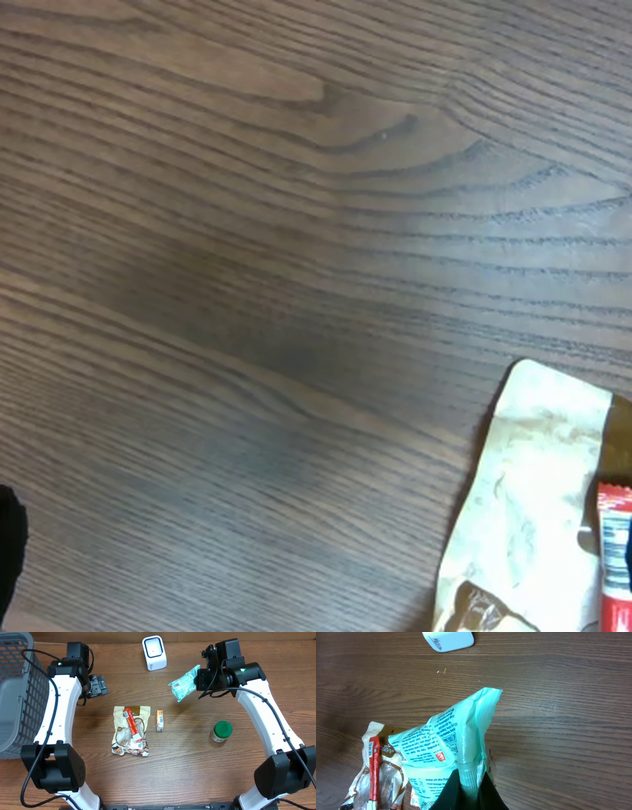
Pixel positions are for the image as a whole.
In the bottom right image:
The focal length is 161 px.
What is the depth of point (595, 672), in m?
0.246
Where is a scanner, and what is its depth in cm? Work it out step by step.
Pixel: (448, 640)
Edge pixels: (427, 642), (473, 642)
Size in the image = 473 - 427 = 46 px
Actual size ≈ 8.8 cm
Depth = focal length × actual size / size in the image = 161 × 8.8 / 46 = 30.8 cm
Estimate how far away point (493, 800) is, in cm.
6.0
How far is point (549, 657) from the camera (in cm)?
27.0
